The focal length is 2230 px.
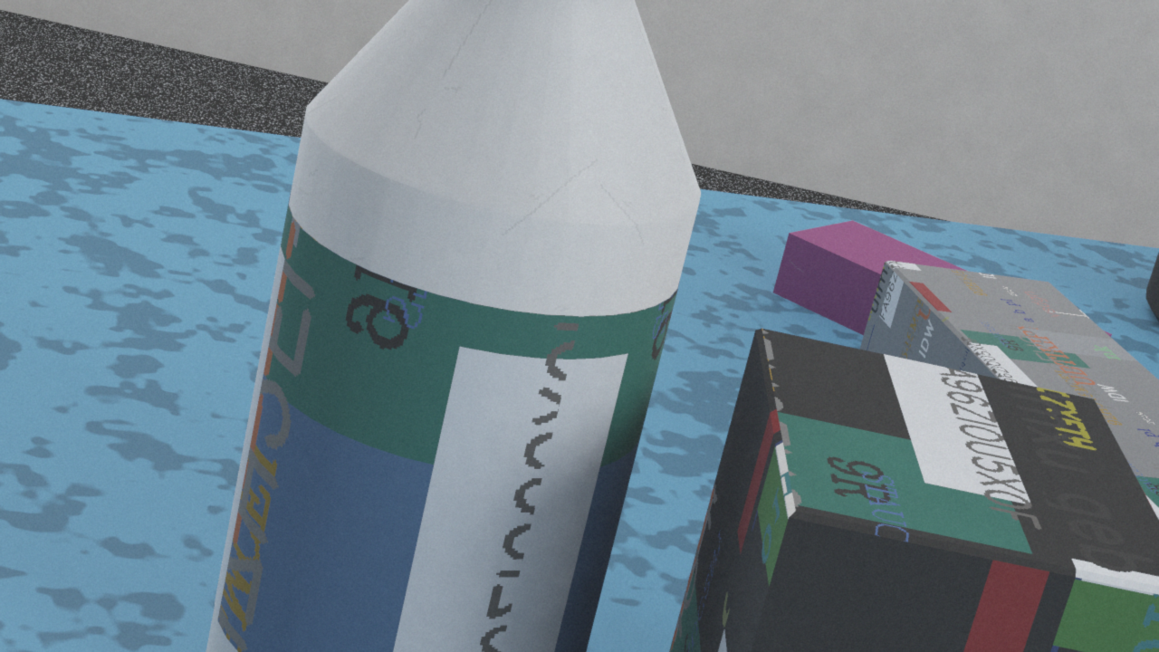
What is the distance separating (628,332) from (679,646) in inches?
2.63

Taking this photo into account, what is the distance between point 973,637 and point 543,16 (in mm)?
104

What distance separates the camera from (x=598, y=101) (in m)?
0.314

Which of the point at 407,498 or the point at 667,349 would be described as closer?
the point at 407,498

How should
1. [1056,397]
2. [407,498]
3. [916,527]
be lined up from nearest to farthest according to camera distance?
[916,527]
[407,498]
[1056,397]

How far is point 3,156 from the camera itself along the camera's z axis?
57.7 cm

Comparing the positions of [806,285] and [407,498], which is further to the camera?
[806,285]

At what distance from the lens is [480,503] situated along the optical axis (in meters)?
0.324

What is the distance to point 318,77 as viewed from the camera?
3.339 meters

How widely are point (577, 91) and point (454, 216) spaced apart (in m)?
0.025

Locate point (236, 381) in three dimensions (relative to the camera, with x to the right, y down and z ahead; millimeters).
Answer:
(-73, 12, 477)

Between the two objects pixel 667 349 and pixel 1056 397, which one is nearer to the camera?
pixel 1056 397

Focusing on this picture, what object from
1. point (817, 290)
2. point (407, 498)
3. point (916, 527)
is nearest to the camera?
point (916, 527)

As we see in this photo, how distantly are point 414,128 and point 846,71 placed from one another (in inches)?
120.16

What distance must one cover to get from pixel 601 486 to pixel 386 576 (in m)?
0.035

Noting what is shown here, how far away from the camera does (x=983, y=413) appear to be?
341 mm

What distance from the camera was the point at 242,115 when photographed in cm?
309.2

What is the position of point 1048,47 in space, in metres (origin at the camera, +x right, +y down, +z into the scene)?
(0.693, -0.411, 3.293)

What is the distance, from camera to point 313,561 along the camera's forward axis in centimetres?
33.1

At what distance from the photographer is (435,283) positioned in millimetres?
312

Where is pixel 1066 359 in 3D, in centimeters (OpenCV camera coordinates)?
(10.9, 0.8, 50.0)

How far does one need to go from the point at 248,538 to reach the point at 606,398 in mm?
60

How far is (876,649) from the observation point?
29.8 centimetres
